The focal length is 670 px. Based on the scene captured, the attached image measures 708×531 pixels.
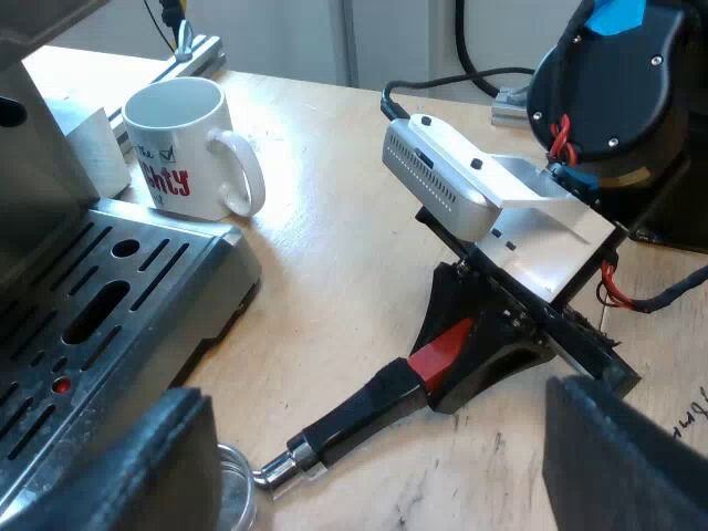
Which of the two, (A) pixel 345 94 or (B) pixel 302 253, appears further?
(A) pixel 345 94

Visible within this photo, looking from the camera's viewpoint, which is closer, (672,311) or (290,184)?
(672,311)

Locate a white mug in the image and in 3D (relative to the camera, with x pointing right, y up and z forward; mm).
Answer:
(183,143), at (-137, 106, 513)

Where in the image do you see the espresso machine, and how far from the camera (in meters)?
(44, 188), 0.465 meters

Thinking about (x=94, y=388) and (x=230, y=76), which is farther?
(x=230, y=76)

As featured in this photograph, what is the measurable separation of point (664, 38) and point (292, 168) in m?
0.391

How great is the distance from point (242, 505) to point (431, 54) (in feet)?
3.862

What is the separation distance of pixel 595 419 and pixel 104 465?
0.068 m

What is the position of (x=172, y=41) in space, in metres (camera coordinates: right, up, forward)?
(-0.363, 0.458, 1.286)

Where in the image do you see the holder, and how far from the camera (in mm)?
(354, 414), 371 mm

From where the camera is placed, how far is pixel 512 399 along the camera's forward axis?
42.3cm

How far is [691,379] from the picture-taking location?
424mm

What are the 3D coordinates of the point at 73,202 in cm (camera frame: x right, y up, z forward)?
(-21.1, 5.8, 49.2)

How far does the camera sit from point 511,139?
2.066ft

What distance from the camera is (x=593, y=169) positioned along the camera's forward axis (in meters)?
0.303

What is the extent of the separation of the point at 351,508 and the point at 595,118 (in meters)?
0.241

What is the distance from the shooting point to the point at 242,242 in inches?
18.72

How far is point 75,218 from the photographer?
49.1cm

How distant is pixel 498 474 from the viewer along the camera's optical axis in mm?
387

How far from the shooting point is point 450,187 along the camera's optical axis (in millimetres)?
311
